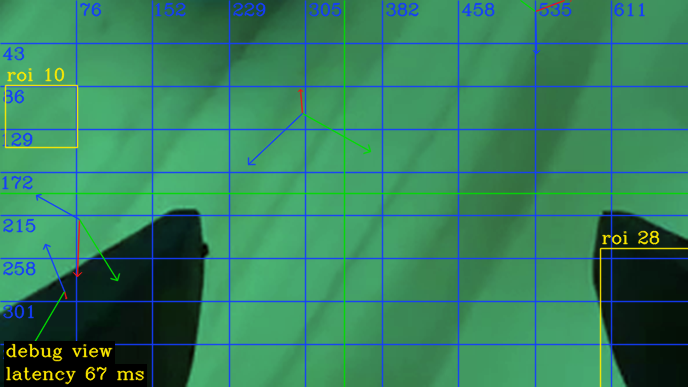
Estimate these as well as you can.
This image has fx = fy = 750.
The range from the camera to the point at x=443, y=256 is 12.1 inches.
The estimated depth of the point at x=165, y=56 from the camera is 13.8 inches.
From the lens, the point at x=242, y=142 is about 13.1 inches away.
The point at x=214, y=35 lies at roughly 13.8 inches from the camera.
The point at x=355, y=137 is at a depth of 12.9 inches.
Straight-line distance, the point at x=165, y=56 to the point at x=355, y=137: 3.9 inches.
